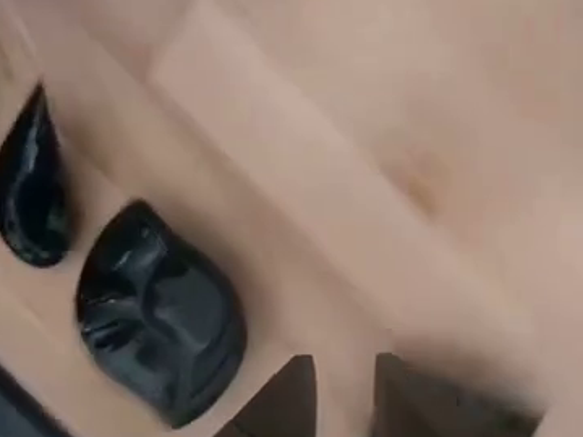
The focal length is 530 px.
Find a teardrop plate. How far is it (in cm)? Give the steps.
Location: (31, 178)
Edges: (14, 125), (42, 266)
Span in the image = √((42 − 14)² + (266 − 125)²) = 144 px
Real span ≈ 6.9 cm
Depth = focal length × real span ÷ span in the image = 530 × 6.9 ÷ 144 = 25.4 cm
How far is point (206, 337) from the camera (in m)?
0.23
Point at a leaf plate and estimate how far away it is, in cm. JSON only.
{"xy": [159, 313], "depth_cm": 22.9}
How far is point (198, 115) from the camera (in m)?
0.22
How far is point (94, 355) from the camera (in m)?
0.25
